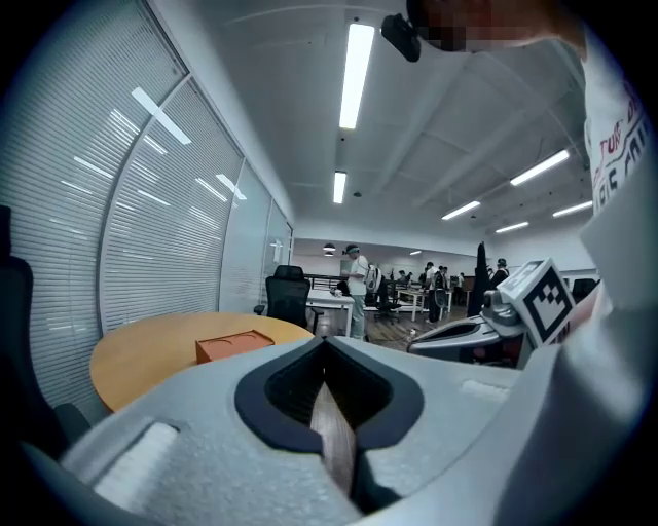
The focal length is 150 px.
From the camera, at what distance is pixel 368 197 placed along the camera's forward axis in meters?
4.74

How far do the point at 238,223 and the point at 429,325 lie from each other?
4411 millimetres

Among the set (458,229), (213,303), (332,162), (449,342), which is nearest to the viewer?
(449,342)

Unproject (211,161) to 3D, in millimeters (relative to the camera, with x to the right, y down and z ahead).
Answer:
(-1040, -886, 1052)

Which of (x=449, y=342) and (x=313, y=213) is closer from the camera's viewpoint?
(x=449, y=342)

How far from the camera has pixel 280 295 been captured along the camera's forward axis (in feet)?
5.58

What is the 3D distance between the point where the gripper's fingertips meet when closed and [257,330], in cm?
87.8

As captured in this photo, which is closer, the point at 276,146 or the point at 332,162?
the point at 276,146

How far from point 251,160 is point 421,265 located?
549.6 centimetres

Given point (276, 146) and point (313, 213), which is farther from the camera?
point (313, 213)

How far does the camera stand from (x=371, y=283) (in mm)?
2546

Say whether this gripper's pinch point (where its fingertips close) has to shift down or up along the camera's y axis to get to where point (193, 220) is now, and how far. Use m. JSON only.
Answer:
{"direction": "up", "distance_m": 0.377}

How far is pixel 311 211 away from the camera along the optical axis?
4.84m

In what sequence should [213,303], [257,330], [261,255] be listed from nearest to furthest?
[257,330], [213,303], [261,255]

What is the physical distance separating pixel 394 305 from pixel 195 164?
4244 mm

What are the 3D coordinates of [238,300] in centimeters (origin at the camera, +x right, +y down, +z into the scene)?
(-113.3, 50.8, 177.1)

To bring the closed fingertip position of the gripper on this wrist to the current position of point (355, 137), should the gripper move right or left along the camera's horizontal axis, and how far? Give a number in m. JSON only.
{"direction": "right", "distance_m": 0.525}

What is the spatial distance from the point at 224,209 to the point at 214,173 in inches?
14.84

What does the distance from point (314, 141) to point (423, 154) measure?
7.575 feet

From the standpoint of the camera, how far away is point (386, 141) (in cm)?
249.9

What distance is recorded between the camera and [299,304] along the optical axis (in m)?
1.74

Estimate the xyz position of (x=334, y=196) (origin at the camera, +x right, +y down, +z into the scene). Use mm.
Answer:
(163, -1490, 3450)

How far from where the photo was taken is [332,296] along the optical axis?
7.576 ft

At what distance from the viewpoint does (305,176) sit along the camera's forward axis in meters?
3.66

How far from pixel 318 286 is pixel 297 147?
13.604 ft

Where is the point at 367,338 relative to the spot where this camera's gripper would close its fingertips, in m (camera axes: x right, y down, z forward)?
(0.738, 1.410, 2.560)

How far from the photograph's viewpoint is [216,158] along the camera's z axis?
1105mm
